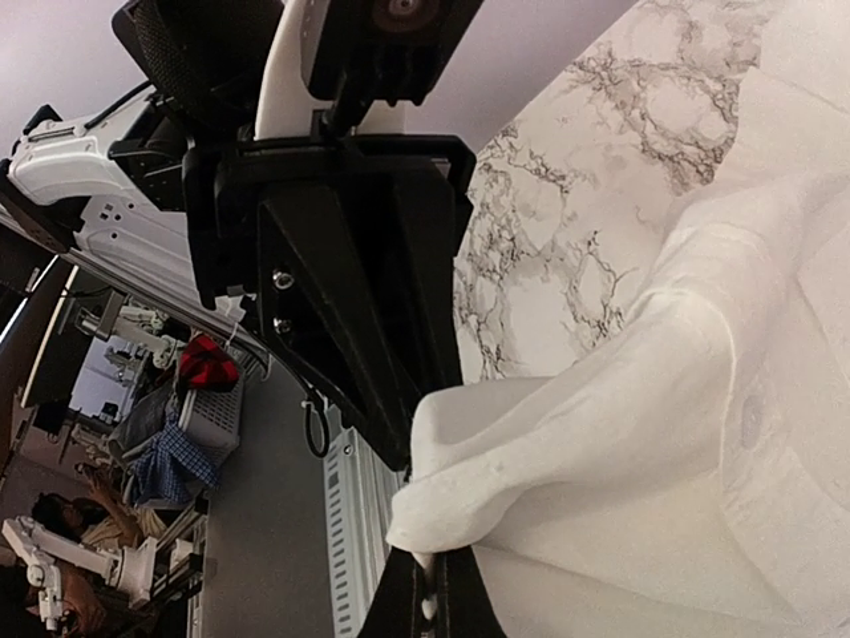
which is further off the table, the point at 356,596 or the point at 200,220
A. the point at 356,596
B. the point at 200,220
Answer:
B
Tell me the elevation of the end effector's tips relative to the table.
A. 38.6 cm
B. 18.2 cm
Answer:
B
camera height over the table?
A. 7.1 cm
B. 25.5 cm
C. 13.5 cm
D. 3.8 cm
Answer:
B
